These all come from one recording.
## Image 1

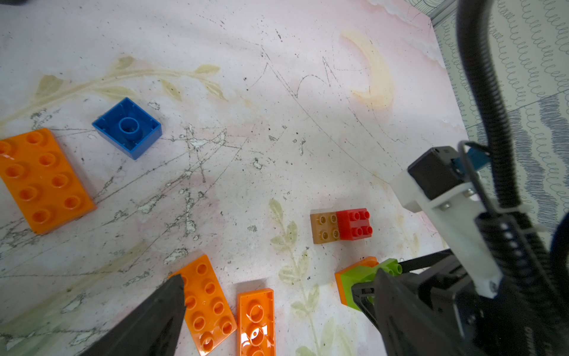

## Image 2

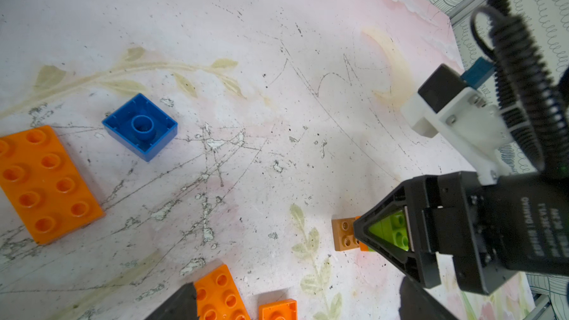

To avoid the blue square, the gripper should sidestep right.
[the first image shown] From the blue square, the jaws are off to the right as seen in the photo.
